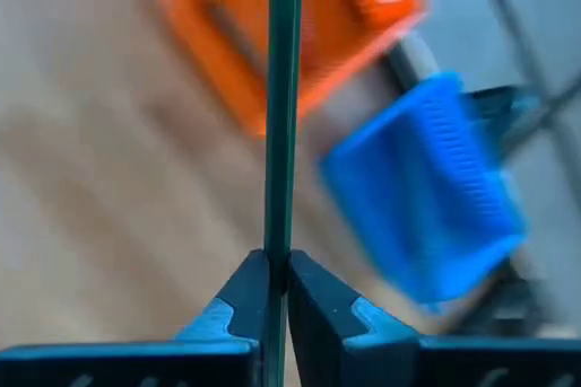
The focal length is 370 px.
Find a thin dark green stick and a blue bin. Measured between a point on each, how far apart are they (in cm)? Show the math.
Thin dark green stick: at (282, 124), depth ≈ 8.8 cm
Blue bin: at (431, 192), depth ≈ 32.9 cm
Offset across the image ≈ 15.9 cm
Depth offset = 32.9 - 8.8 = 24.1 cm
Straight-line distance = sqrt(offset across the image^2 + depth offset^2) = sqrt(15.9^2 + 24.1^2) = 28.9 cm
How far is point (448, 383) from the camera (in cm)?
3.5
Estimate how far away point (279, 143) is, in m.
0.09
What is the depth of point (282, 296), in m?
0.10
